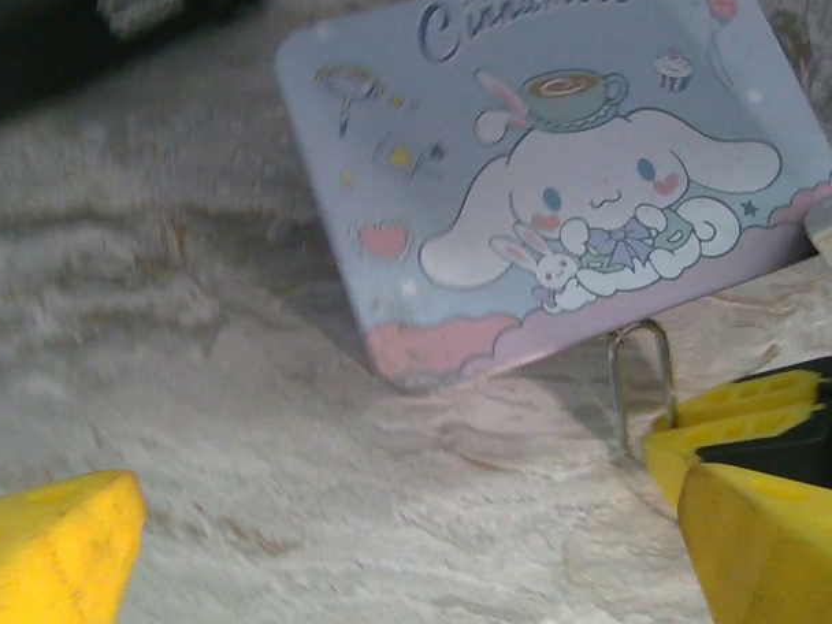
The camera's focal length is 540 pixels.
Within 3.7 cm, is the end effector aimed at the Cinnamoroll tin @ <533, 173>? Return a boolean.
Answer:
False
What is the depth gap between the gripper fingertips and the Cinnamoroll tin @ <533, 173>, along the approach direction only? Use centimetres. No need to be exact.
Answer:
About 11 cm, forward only.
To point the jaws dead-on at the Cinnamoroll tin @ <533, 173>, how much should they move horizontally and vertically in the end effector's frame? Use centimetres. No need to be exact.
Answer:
The gripper should go 4 cm to the right and 3 cm up.
